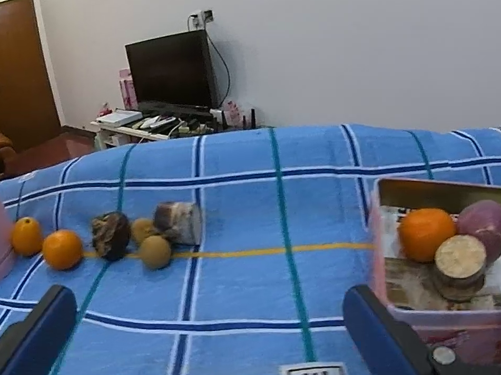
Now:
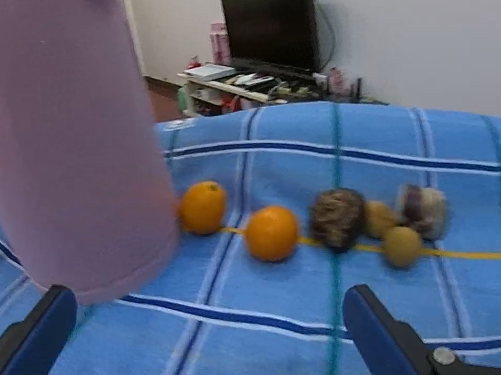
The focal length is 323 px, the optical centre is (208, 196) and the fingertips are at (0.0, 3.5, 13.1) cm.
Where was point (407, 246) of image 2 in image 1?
[151, 251]
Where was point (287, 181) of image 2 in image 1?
[84, 211]
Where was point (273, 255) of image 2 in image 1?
[60, 265]
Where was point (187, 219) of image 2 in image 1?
[14, 245]
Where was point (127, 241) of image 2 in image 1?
out of view
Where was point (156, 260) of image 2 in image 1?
out of view
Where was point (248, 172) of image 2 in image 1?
[60, 208]
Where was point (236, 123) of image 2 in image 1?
[59, 171]
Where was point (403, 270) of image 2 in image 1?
[158, 270]
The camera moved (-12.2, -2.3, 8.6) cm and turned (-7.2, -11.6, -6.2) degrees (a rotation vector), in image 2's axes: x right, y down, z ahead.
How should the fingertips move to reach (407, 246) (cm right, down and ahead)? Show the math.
Match in image 1: (151, 251)
Lens distortion: too large to triangulate
Estimated depth ≈ 17.7 cm
Right of the camera ≈ 12.7 cm
Down from the camera ≈ 3.2 cm
Offset = (right, down, depth) − fingertips = (12.7, 3.2, 17.7) − (0.0, 3.5, 13.1) = (12.7, -0.3, 4.6) cm
Between the fingers? no
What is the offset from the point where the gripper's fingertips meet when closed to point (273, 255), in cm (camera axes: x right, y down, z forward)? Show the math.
Match in image 1: (60, 265)
Lens distortion: too large to triangulate
Estimated depth ≈ 20.3 cm
Right of the camera = (x − centre x) × depth ÷ focal length = (273 − 208) × 20.3 ÷ 323 = 4.1 cm
Down from the camera = (y − centre y) × depth ÷ focal length = (255 − 196) × 20.3 ÷ 323 = 3.7 cm
Offset = (right, down, depth) − fingertips = (4.1, 3.7, 20.3) − (0.0, 3.5, 13.1) = (4.1, 0.2, 7.2) cm
Between the fingers? no
